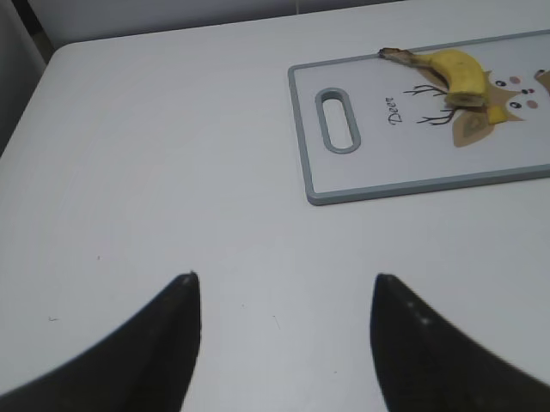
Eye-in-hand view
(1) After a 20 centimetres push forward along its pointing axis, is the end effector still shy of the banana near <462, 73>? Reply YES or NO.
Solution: YES
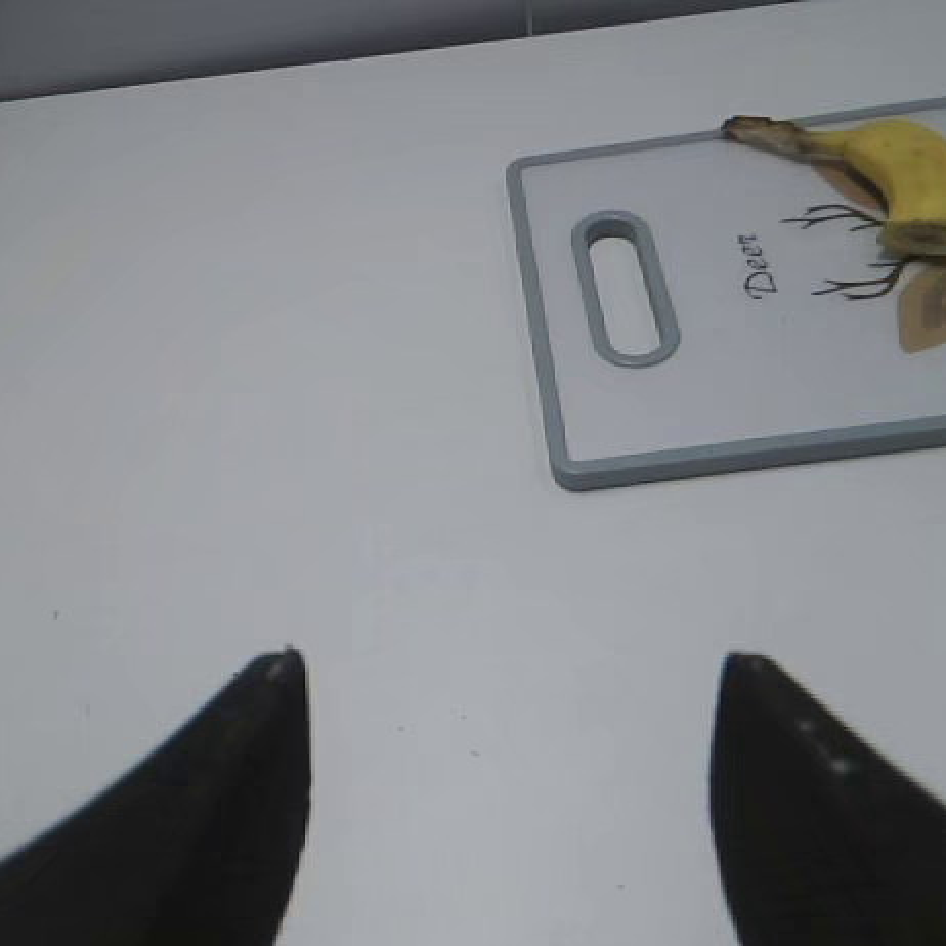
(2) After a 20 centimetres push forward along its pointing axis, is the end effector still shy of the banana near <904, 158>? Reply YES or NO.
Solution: YES
